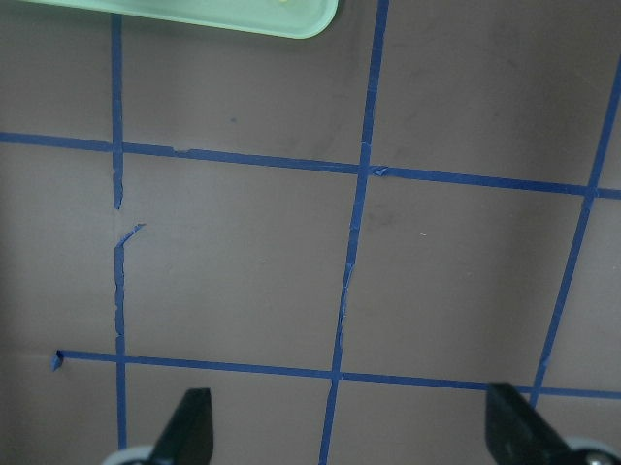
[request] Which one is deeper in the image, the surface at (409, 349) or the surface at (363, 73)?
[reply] the surface at (409, 349)
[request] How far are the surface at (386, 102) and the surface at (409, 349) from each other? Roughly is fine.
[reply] 27 centimeters
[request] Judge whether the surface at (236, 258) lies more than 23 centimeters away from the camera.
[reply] yes
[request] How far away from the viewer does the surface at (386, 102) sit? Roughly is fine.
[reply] 43 centimeters
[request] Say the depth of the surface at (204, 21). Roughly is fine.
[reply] 40 centimeters
